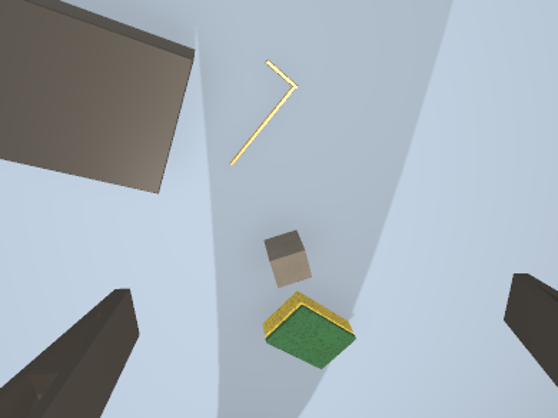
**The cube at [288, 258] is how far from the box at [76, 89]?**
20.2 cm.

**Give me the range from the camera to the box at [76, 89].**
21.0 cm.

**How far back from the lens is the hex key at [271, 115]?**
28.5 cm.

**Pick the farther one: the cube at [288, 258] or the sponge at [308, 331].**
The sponge.

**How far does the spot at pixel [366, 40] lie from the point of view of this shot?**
27.3 cm.

